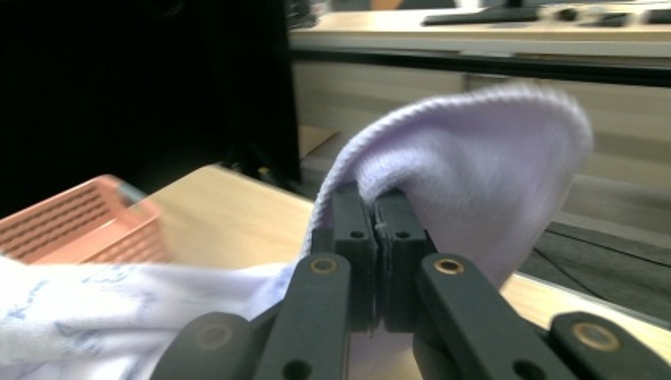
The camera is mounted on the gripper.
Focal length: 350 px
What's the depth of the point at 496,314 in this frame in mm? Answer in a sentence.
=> I'd say 56 millimeters.
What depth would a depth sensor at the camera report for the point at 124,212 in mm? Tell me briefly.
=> Roughly 569 millimeters.
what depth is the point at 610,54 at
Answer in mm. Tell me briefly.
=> 915 millimeters from the camera.
